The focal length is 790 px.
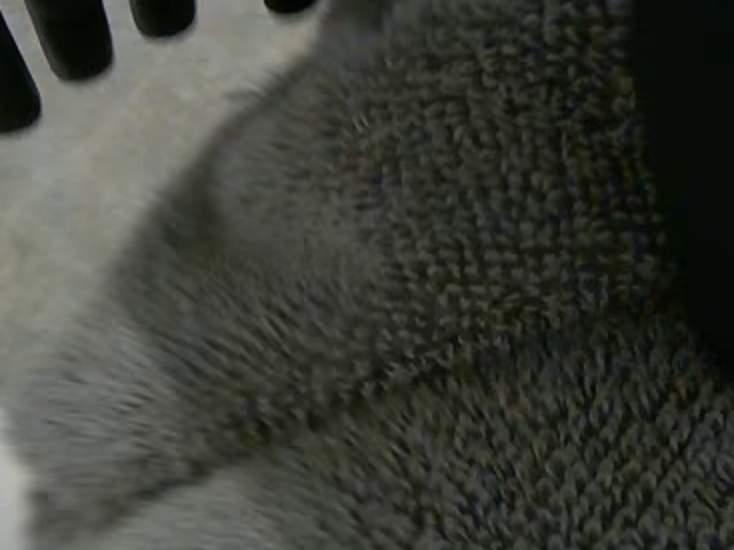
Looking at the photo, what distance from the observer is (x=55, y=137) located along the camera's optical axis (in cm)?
44.2

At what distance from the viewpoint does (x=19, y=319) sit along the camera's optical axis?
0.45m

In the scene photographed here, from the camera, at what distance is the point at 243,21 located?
470mm

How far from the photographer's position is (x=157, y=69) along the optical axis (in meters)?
0.46

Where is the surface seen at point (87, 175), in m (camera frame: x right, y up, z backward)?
(-0.165, 0.059, -0.452)

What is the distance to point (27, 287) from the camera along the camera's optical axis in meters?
0.45

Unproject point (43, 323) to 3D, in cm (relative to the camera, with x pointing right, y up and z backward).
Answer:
(-19.5, -2.9, -45.7)

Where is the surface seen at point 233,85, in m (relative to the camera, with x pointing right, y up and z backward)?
(-0.082, 0.115, -0.474)

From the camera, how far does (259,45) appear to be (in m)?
0.48

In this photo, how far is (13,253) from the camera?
44.3 centimetres

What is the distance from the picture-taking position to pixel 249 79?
0.48 meters

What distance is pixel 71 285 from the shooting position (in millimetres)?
459
